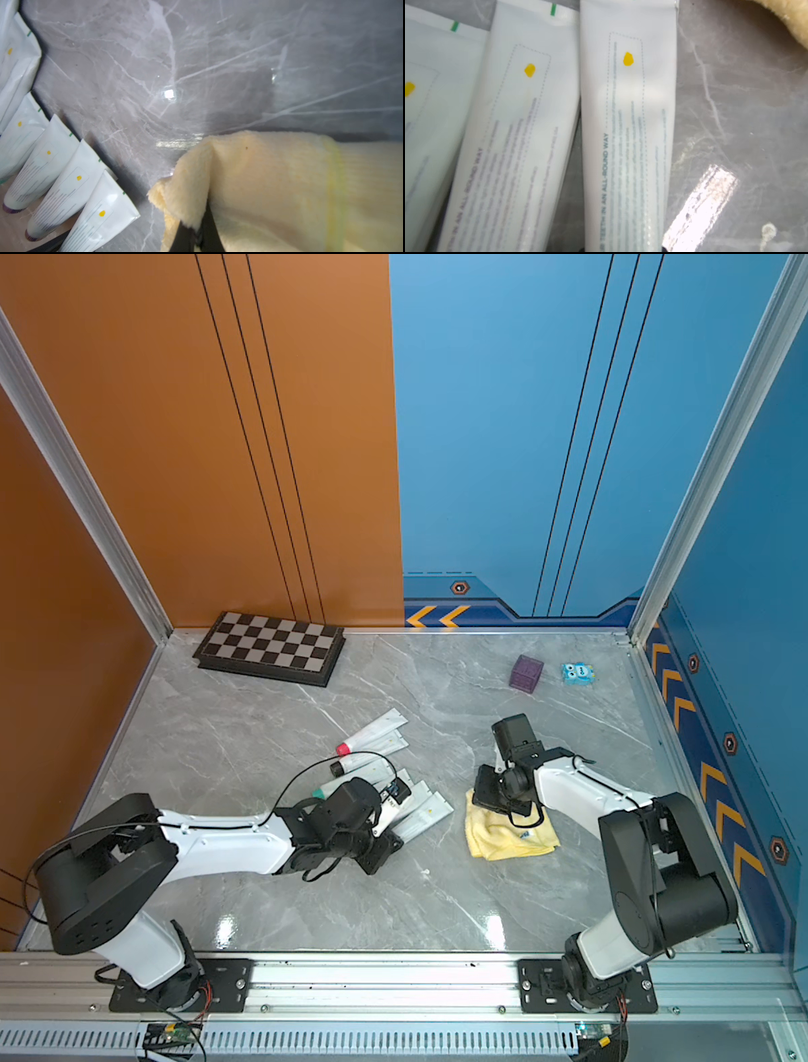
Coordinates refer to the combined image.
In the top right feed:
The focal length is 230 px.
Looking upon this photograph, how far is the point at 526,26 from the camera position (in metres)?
0.121

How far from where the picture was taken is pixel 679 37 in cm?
12.3

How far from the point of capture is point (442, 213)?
106mm

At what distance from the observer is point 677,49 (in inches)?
4.78

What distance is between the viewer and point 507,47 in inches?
4.58

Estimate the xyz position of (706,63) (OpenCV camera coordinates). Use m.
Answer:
(0.056, -0.032, 0.121)

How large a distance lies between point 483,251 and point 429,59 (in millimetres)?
85

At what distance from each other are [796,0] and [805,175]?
8.4cm

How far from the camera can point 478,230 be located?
0.096 meters

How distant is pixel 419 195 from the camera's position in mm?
102

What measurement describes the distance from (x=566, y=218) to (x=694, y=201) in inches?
2.42

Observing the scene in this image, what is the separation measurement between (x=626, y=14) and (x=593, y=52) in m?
0.027

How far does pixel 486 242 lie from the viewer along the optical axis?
95 mm

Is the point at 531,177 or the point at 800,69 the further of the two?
the point at 800,69

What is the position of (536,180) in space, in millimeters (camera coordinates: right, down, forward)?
(-30, 22, 101)

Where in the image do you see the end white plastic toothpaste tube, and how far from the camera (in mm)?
[628,144], 99 mm

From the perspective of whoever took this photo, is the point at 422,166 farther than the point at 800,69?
No
